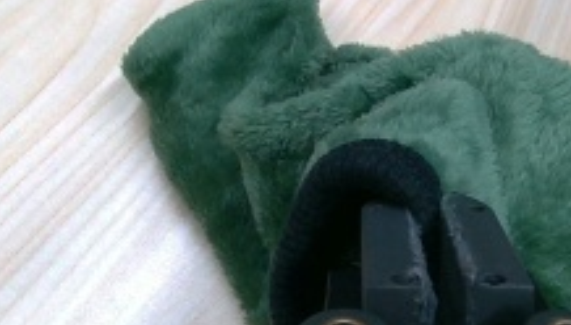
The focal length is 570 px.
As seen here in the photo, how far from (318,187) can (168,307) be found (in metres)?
0.10

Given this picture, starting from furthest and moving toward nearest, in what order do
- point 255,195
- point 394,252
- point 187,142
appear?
point 187,142 > point 255,195 > point 394,252

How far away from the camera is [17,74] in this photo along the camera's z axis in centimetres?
22.5

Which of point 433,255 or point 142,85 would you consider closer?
point 433,255

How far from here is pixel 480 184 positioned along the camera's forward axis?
10.5 cm

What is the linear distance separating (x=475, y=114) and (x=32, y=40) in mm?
184

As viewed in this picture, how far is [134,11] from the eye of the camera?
24.6cm

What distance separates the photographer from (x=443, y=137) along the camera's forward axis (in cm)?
10.4

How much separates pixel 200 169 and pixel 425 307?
0.417 feet

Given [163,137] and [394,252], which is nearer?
[394,252]

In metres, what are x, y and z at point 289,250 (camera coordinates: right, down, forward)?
(0.001, 0.016, 0.105)

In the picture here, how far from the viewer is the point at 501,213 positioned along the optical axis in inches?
4.26

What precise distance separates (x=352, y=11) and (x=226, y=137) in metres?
0.11

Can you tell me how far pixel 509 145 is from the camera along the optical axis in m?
0.13

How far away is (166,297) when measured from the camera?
180 millimetres

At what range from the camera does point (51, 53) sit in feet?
0.76

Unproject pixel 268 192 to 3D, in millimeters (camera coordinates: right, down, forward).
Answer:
(-4, 9, 167)
